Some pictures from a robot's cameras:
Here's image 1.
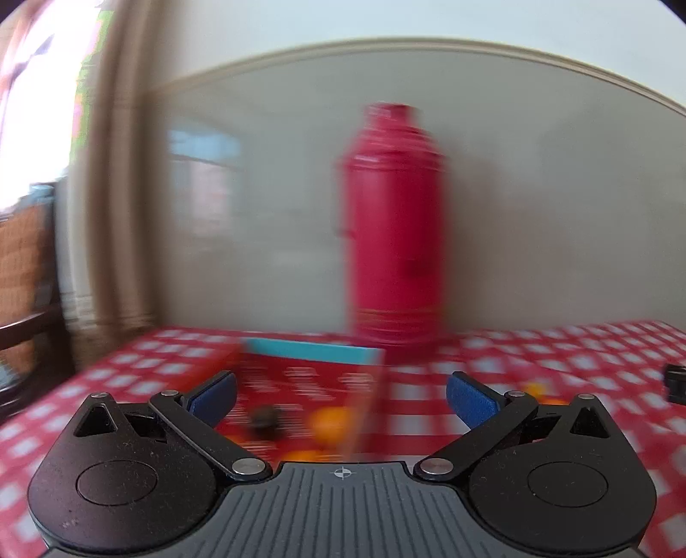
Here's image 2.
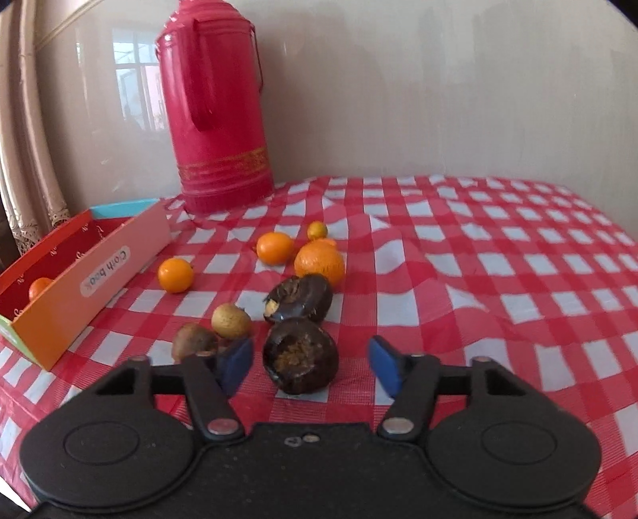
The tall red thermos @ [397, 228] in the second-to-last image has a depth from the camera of 39.0 cm.
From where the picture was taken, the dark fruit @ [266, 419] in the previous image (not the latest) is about 27.6 cm away.
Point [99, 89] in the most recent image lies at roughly 44.9 cm from the camera.
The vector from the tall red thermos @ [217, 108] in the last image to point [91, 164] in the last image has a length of 47.6 cm.
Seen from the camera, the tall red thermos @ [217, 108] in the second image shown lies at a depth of 34.1 cm.
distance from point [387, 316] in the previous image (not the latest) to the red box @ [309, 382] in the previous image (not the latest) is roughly 13.5 cm
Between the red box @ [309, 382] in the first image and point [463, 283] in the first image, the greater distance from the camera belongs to point [463, 283] in the first image.
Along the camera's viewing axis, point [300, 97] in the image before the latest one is 51.9 cm out.
